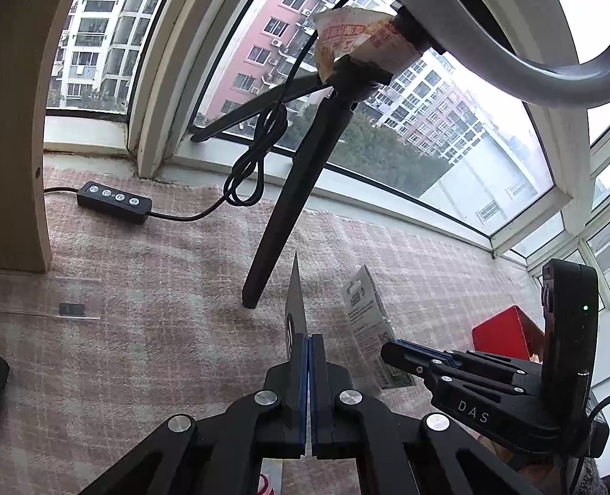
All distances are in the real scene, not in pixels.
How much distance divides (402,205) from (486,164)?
0.212m

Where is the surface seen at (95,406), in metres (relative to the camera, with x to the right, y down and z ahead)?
(-0.126, 0.090, 0.109)

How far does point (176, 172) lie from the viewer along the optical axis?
9.80 inches

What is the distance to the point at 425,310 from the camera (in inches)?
13.42

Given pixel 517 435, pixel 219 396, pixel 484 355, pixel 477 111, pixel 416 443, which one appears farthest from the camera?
pixel 477 111

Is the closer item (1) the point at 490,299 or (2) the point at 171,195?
(2) the point at 171,195

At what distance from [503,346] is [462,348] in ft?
0.222

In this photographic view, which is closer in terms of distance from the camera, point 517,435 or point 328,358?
point 517,435

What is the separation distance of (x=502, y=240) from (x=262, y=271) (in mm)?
805

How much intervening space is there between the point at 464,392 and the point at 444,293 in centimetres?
32.1

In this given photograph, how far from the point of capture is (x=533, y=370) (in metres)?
0.136

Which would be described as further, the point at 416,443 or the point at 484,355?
the point at 484,355

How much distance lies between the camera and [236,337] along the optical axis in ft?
0.626

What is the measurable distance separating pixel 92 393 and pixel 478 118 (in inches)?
21.62

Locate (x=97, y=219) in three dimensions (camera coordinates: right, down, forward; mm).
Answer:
(-165, -26, 177)

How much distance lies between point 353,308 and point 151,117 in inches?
9.64

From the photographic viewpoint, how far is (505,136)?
383 millimetres

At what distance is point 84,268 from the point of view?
0.499 feet

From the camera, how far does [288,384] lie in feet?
0.275

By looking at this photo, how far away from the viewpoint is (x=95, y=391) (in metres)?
0.115

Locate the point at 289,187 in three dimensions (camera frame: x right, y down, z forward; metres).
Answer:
(-0.010, -0.039, 0.178)

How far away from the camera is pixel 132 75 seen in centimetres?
18.9

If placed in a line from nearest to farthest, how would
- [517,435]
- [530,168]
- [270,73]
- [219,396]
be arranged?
1. [517,435]
2. [219,396]
3. [270,73]
4. [530,168]
